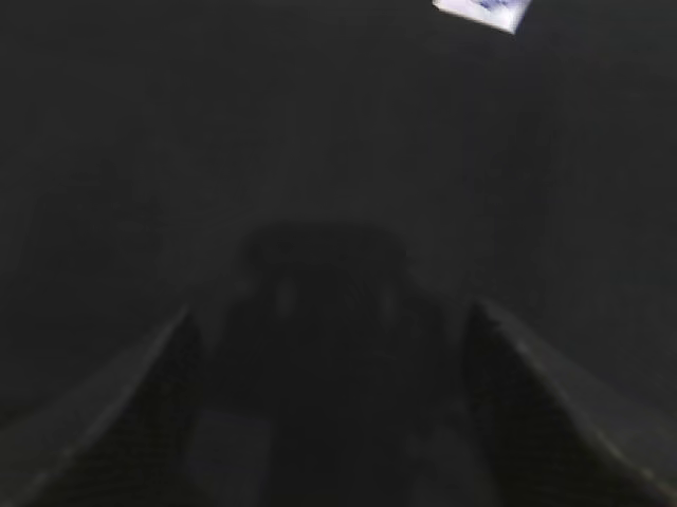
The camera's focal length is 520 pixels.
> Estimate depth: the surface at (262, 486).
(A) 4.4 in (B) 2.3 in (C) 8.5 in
C
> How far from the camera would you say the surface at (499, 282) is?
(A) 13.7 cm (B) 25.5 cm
B
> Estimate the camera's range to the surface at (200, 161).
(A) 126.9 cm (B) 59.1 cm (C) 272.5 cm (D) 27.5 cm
D
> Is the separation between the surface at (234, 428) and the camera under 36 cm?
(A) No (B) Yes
B
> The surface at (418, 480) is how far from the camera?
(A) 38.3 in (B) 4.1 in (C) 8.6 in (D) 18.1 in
C
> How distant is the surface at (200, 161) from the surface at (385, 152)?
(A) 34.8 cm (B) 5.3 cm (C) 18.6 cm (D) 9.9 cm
D
